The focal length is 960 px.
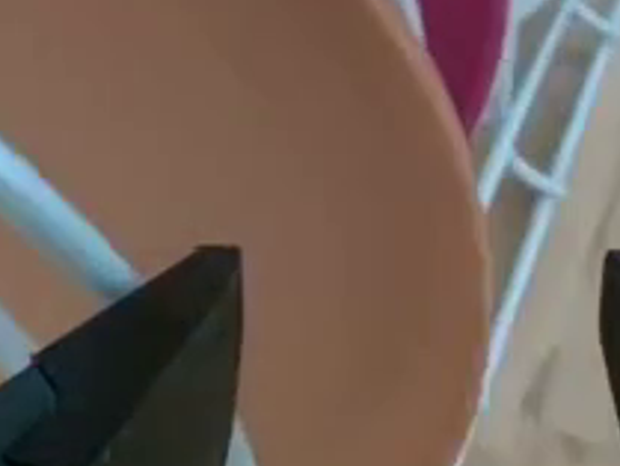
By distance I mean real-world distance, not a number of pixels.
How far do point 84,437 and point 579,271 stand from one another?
0.771 feet

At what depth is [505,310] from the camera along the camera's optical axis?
27.4 centimetres

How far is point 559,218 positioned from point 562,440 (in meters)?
0.067

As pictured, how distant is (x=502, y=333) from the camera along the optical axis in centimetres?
27.1

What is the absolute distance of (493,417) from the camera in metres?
0.259

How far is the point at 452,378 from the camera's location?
5.91 inches

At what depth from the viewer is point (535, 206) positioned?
290 millimetres

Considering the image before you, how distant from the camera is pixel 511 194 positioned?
0.291 m

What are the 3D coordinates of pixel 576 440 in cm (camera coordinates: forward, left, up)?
(25.8, -7.0, -5.4)

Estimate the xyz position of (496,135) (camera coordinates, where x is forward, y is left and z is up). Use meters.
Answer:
(0.299, -0.059, 0.031)

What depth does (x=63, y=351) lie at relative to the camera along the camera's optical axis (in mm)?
80

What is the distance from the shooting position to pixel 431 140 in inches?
5.04

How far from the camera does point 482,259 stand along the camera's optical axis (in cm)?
13.5

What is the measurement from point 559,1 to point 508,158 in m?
0.074

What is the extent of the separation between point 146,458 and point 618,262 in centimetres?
5.3

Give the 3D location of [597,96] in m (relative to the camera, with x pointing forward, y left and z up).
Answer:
(0.314, -0.096, 0.045)
